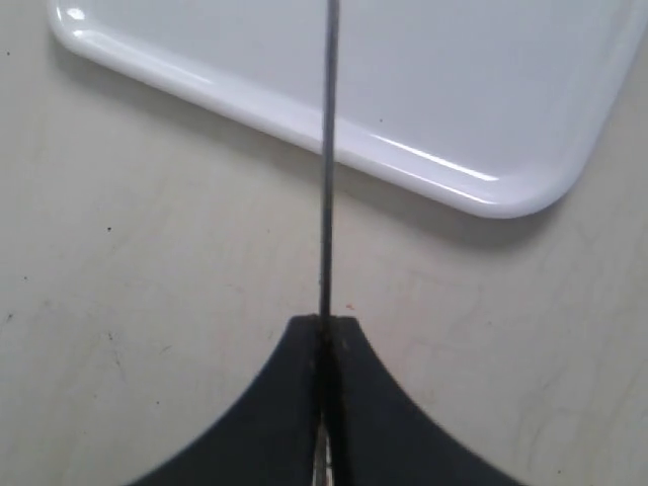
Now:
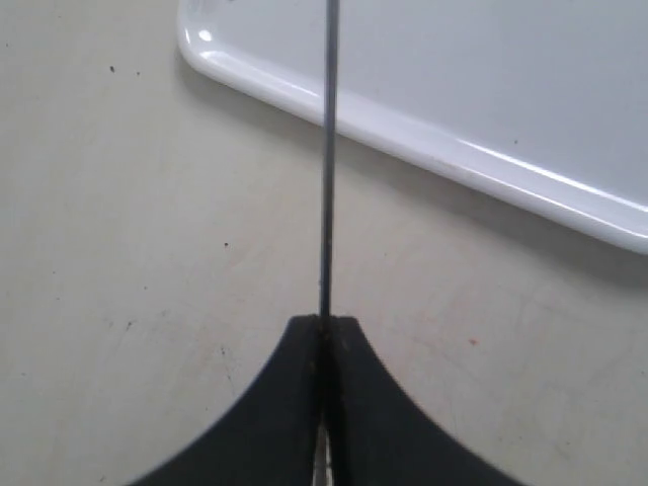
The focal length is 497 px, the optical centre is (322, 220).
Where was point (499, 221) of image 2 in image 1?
[370, 195]
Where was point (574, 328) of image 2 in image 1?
[435, 288]
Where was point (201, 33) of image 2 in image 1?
[72, 12]
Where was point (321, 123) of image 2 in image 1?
[205, 104]
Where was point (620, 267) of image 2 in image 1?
[470, 232]
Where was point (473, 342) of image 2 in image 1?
[350, 308]
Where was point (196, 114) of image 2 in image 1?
[73, 96]
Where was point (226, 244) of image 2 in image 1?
[109, 229]
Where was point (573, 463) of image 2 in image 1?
[437, 409]
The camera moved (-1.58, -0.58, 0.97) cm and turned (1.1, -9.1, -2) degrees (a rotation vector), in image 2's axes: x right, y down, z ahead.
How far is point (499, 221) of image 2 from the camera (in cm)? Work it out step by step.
Match in image 1: (370, 195)
Lens distortion: small
With the camera's turn undone = (370, 195) rotated by (-1.1, 9.1, 2) degrees = (452, 207)
Disparity in x = 452 - 499 = -47 px
Pixels from centre = 452 - 322 = 130 px
Depth = (focal length * move right - pixels from centre * move ahead) / disparity = (497 * (-1.58) - 130 * 0.97) / (-47) = (-785.26 - 126.1) / (-47) = -911.36 / (-47) = 19.4 cm
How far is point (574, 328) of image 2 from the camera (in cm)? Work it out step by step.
Match in image 1: (435, 288)
Lens distortion: small
With the camera's turn undone = (435, 288) rotated by (-1.1, 9.1, 2) degrees = (520, 307)
Disparity in x = 520 - 574 = -54 px
Pixels from centre = 520 - 322 = 198 px
Depth = (focal length * move right - pixels from centre * move ahead) / disparity = (497 * (-1.58) - 198 * 0.97) / (-54) = (-785.26 - 192.06) / (-54) = -977.32 / (-54) = 18.1 cm
